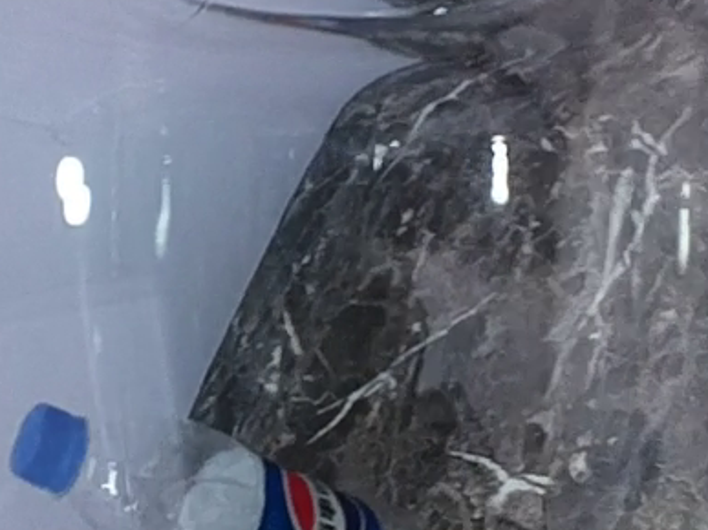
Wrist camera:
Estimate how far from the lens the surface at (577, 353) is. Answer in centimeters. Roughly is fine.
34 cm
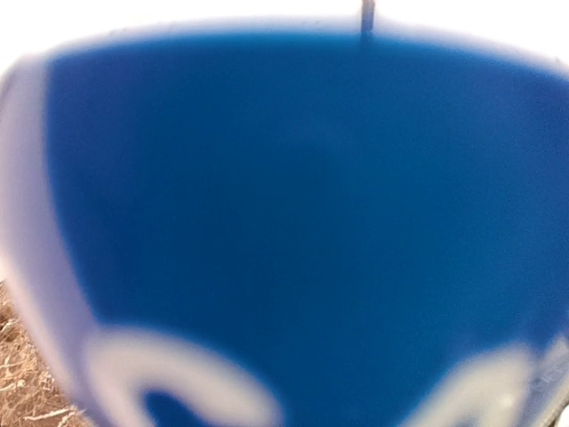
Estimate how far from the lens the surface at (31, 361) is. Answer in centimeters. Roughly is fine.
31 cm
